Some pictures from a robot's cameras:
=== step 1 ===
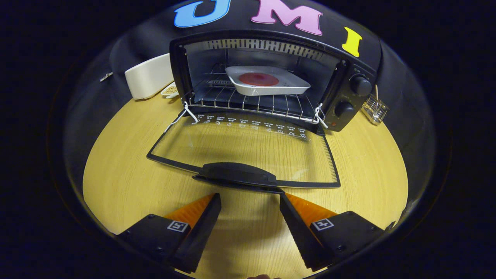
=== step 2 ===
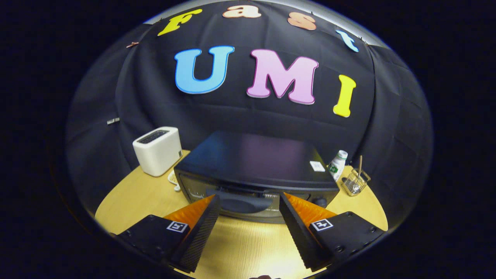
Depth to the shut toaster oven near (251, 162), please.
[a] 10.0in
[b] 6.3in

a

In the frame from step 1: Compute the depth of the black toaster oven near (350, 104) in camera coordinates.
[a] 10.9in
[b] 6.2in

b

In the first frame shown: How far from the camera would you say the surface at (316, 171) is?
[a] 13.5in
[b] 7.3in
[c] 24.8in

b

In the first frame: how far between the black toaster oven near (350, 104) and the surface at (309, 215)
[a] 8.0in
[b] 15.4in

a

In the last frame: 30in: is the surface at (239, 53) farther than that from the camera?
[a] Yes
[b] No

b

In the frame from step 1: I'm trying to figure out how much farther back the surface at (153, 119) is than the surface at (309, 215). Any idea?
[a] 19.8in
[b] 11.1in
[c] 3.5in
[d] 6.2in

d

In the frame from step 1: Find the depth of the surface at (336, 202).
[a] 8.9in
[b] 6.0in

b

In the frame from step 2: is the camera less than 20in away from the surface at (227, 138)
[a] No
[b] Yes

b

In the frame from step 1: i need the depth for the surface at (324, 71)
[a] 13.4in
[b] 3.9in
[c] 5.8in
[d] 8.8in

c

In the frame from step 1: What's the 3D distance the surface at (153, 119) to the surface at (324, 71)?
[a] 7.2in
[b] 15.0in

b

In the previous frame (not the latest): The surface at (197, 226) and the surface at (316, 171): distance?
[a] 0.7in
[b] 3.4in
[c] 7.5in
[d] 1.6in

c

